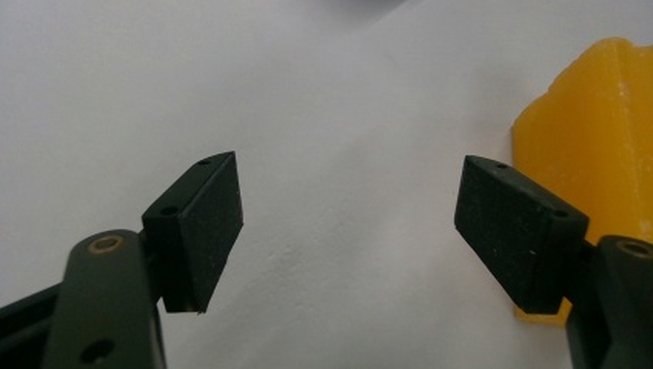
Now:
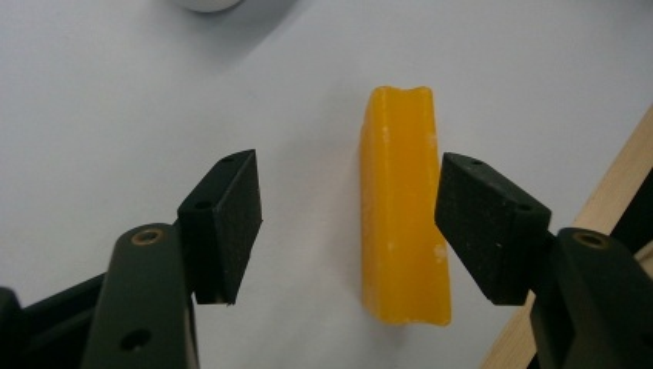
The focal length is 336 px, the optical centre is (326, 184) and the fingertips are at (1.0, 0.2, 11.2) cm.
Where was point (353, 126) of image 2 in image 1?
[505, 108]
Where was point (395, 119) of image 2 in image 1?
[632, 75]
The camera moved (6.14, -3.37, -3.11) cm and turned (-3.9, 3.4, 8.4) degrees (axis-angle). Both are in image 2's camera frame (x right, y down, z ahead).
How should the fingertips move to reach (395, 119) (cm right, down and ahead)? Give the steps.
Same point in image 1: (632, 75)
Lens distortion: small
Without the rotation = (632, 75) rotated by (3.9, -3.4, -8.4) degrees = (585, 14)
Parallax in x = 585 - 395 = 190 px
Pixels from centre = 585 - 326 = 259 px
Depth = (focal length * move right - pixels from centre * move ahead) / parallax = (336 * 6.14 - 259 * (-3.11)) / 190 = (2063.04 - (-805.49)) / 190 = 2868.53 / 190 = 15.1 cm
Right of the camera = (x - centre x) * depth / focal length = (395 - 326) * 15.1 / 336 = 3.1 cm
Down from the camera = (y - centre y) * depth / focal length = (119 - 184) * 15.1 / 336 = -2.9 cm
From the fingertips = (right, down, depth) - fingertips = (3.1, -2.9, 15.1) - (1.0, 0.2, 11.2) = (2.1, -3.1, 3.9) cm
If I closed now, would that point be between the fingertips? no
